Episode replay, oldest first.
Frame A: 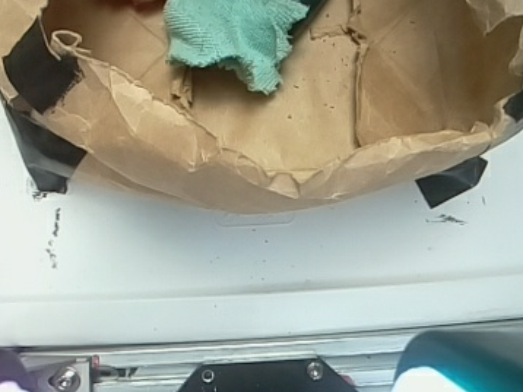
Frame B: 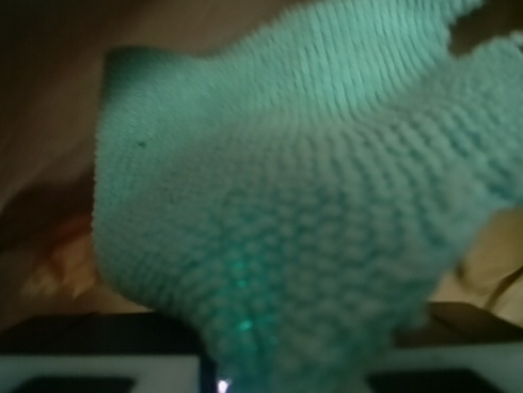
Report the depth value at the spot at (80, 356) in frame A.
Its depth is about 10.7 inches.

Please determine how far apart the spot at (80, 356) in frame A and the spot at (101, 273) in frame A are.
About 2.0 inches apart.

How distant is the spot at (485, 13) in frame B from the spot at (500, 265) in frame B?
About 4.7 inches, straight-line.

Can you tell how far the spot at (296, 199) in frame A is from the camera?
Approximately 6.6 inches.

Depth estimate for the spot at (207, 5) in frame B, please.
Approximately 4.7 inches.

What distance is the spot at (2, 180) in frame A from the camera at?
11.0 inches from the camera.

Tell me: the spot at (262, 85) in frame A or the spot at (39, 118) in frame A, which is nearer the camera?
The spot at (39, 118) in frame A is the nearer one.

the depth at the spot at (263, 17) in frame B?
5.2 inches, roughly.

